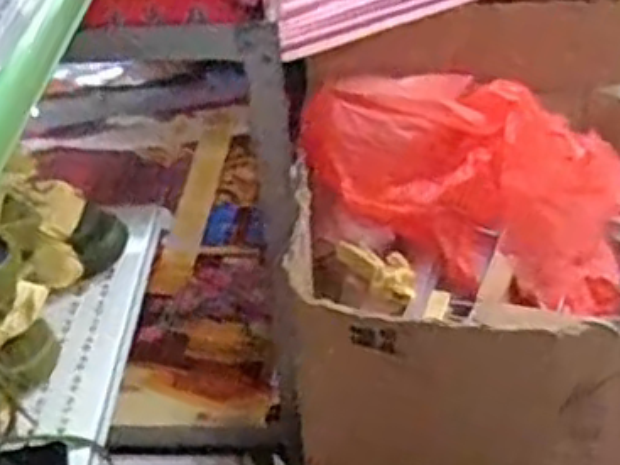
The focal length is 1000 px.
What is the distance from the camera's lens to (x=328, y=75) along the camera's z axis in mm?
1209

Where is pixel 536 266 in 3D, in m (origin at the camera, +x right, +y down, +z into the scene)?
(0.257, 0.038, 1.143)

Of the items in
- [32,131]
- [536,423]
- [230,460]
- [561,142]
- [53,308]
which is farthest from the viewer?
[32,131]

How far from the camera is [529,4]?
4.085ft

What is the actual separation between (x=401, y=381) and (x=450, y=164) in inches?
11.09

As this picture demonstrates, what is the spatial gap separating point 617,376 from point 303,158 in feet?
1.405

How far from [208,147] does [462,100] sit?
2.665 feet

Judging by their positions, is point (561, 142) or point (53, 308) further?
point (561, 142)

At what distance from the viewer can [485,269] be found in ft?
3.843

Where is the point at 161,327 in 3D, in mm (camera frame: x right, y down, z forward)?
(-211, 135, 1426)

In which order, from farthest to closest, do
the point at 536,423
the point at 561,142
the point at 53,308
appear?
1. the point at 561,142
2. the point at 536,423
3. the point at 53,308

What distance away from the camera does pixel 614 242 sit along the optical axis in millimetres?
1142

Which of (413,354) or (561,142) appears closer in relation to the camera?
(413,354)

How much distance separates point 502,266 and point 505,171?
11.0 cm

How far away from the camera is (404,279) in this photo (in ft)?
3.754

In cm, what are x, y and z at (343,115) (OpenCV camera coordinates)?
(3.9, -13.6, 117.3)

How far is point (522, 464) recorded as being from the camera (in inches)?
42.35

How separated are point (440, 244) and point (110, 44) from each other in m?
0.453

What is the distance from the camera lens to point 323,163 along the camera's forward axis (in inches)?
46.45

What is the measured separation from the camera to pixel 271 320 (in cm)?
147.2

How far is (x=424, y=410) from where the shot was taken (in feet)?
3.451

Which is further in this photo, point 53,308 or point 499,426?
point 499,426

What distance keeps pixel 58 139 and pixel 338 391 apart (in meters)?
1.063
